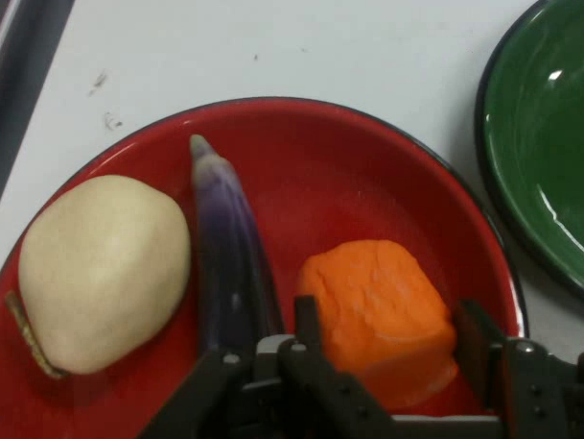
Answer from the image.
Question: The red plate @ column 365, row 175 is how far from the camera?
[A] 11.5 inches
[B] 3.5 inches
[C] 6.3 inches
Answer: [A]

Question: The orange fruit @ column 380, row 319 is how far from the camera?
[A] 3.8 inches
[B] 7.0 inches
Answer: [B]

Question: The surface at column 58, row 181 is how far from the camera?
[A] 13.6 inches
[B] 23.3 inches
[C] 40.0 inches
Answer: [A]

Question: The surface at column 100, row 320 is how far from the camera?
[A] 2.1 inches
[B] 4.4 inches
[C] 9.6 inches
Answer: [C]

